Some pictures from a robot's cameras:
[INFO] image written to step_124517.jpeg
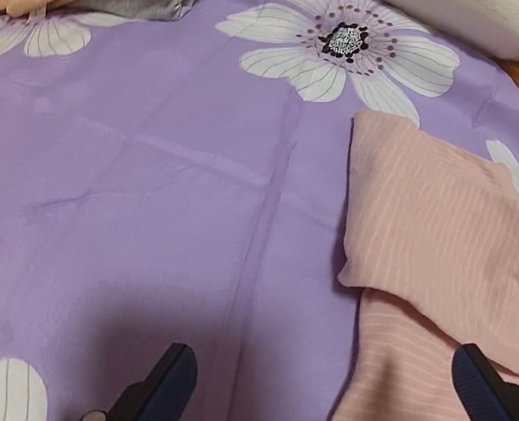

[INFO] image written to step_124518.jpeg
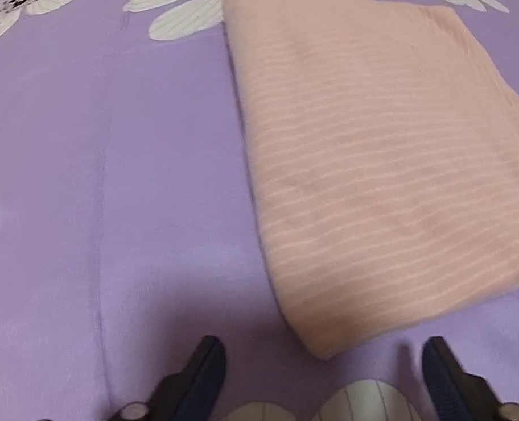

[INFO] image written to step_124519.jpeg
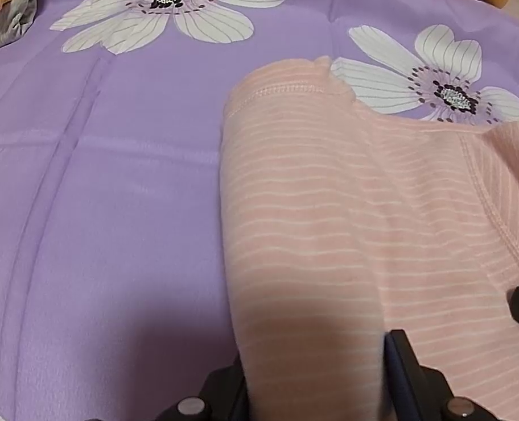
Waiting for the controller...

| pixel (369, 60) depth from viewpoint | 28.1 cm |
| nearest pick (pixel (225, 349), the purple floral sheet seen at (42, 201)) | Pixel (225, 349) |
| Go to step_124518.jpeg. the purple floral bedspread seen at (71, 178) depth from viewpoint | 16.6 cm |
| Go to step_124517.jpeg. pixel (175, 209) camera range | 18.0 cm |
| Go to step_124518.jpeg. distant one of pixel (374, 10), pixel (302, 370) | Pixel (374, 10) |
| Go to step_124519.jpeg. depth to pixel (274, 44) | 27.3 cm |
